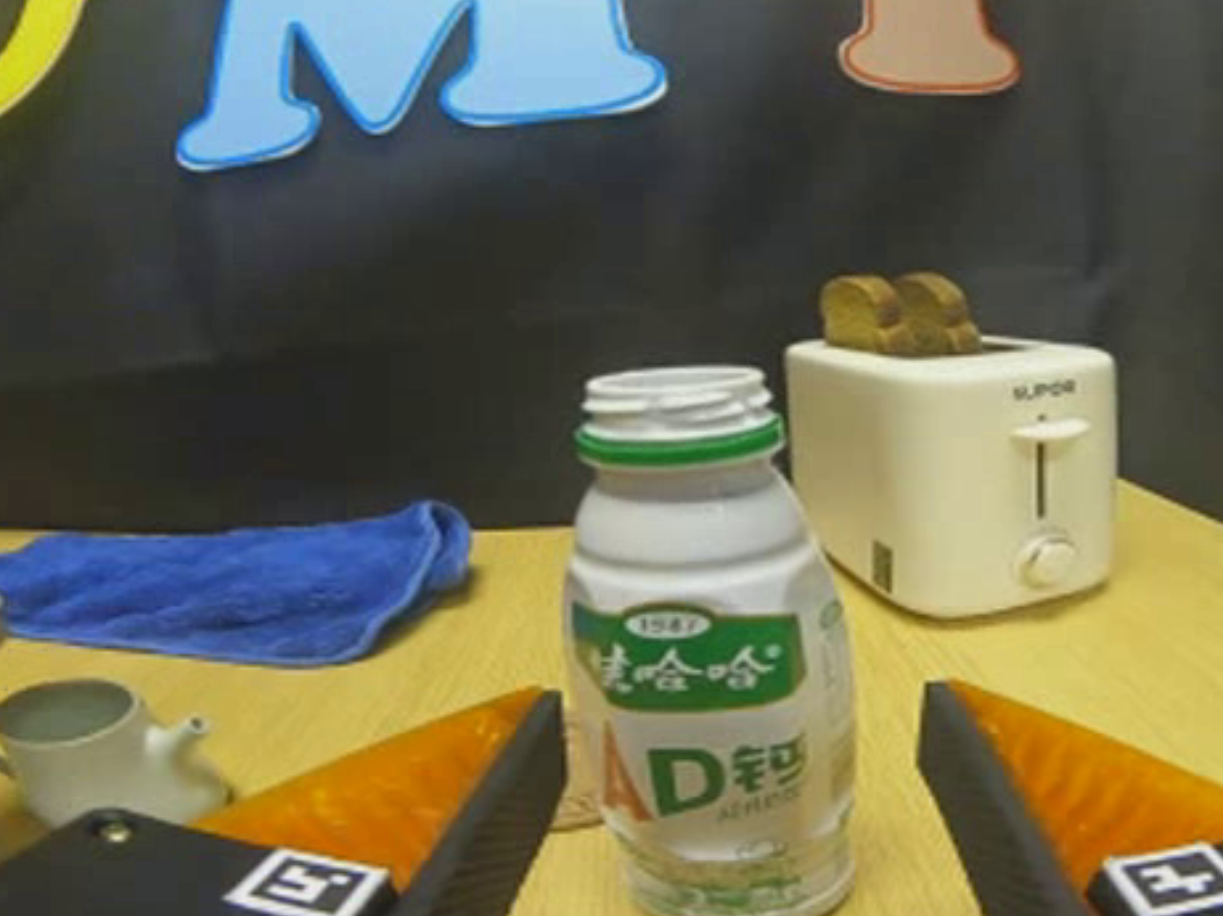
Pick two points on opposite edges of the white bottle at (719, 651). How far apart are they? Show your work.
Actual size ≈ 5.7 cm
Endpoints: (570, 657), (845, 647)
Size in the image = √((845 - 570)² + (657 - 647)²) = 275 px
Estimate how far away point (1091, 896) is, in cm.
7.6
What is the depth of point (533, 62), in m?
0.535
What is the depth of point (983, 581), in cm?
37.5
